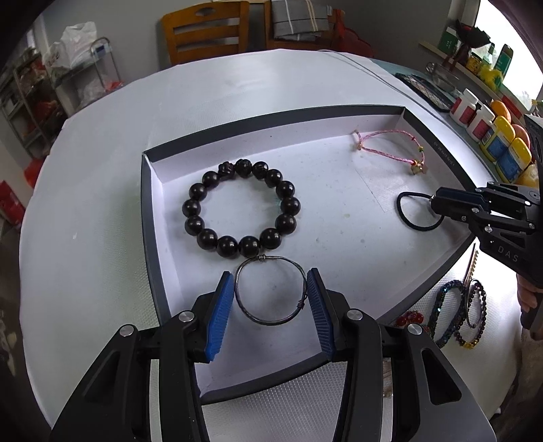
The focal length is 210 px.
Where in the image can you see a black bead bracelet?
(242, 207)

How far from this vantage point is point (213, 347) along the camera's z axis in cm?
7.0

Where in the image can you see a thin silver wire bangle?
(271, 321)

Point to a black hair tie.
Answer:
(407, 211)

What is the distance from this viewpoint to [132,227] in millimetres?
150

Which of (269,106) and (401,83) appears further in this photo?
(401,83)

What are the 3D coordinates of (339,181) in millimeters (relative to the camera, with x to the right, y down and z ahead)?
(61, -38, 176)

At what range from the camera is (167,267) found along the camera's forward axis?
120mm

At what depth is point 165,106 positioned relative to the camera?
0.777 feet

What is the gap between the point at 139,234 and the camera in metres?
0.148

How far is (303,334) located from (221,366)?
57 mm

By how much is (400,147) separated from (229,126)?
0.203 m

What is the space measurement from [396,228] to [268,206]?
112 millimetres

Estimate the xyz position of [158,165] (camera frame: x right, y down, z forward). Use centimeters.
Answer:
(-9.3, -4.9, 14.9)

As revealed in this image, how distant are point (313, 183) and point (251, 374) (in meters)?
0.153

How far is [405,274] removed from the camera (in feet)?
0.456

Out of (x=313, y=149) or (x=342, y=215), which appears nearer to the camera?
(x=342, y=215)

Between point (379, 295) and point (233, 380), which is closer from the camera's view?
point (233, 380)

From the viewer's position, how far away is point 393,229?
0.512 ft

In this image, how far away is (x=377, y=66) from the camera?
1.251 ft
